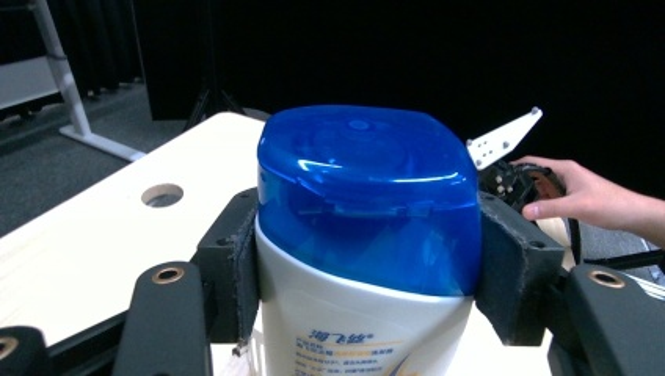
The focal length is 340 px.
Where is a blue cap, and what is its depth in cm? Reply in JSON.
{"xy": [370, 210], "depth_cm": 6.6}
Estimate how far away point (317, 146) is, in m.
0.074
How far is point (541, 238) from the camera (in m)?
0.072
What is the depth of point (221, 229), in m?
0.077
